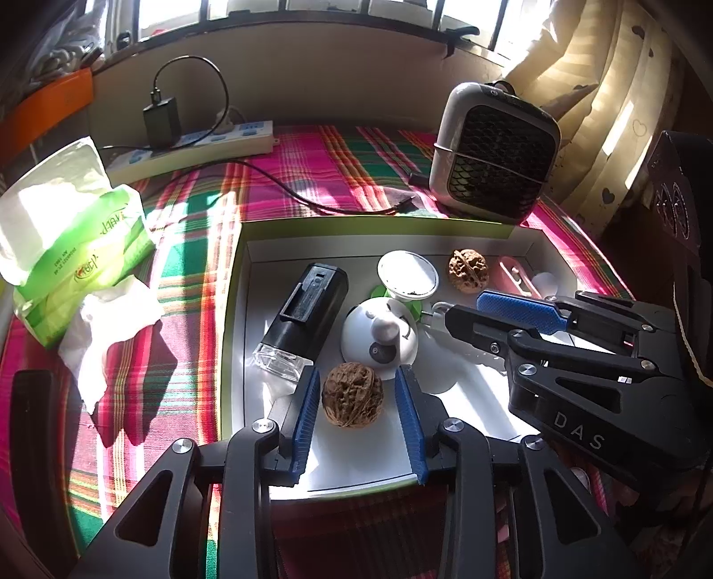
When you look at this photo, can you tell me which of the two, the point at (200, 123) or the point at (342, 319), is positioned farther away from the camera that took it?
The point at (200, 123)
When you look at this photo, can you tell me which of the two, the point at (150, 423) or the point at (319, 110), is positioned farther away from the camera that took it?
The point at (319, 110)
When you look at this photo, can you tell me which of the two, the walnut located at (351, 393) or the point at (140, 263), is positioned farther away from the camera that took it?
The point at (140, 263)
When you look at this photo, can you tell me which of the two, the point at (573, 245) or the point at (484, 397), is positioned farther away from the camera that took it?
The point at (573, 245)
